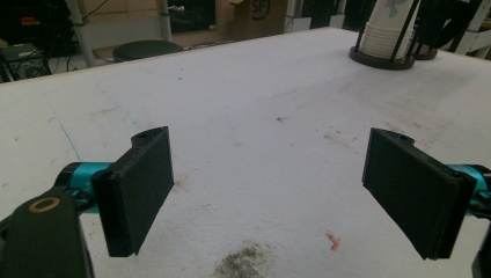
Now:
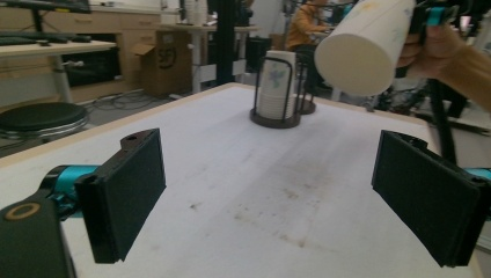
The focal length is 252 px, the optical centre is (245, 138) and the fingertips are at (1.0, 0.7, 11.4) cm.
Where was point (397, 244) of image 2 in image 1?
out of view
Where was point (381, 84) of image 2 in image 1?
out of view
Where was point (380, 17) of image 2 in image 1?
out of view
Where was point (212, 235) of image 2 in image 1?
[298, 146]
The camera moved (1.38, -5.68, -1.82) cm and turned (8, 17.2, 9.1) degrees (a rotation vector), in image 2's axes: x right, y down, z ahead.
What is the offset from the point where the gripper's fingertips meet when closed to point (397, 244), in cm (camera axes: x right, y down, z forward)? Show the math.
Same point in image 1: out of view, so can't triangulate
Depth ≈ 24.4 cm
Right of the camera ≈ 14.9 cm
Down from the camera ≈ 10.4 cm
From the fingertips = (right, down, depth) - fingertips = (14.9, 10.4, 24.4) - (1.0, 0.7, 11.4) = (13.9, 9.7, 13.0) cm
If I closed now, would that point be between the fingertips? no
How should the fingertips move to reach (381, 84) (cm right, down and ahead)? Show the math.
Same point in image 1: out of view, so can't triangulate
Depth ≈ 21.6 cm
Right of the camera = (x - centre x) × depth / focal length = (381 - 245) × 21.6 / 252 = 11.7 cm
Down from the camera = (y - centre y) × depth / focal length = (84 - 138) × 21.6 / 252 = -4.6 cm
From the fingertips = (right, down, depth) - fingertips = (11.7, -4.6, 21.6) - (1.0, 0.7, 11.4) = (10.7, -5.3, 10.2) cm
If I closed now, would that point be between the fingertips? no
